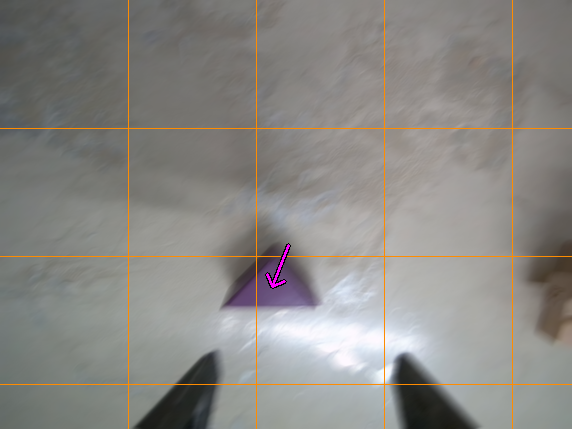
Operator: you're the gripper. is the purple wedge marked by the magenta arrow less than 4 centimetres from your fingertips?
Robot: No.
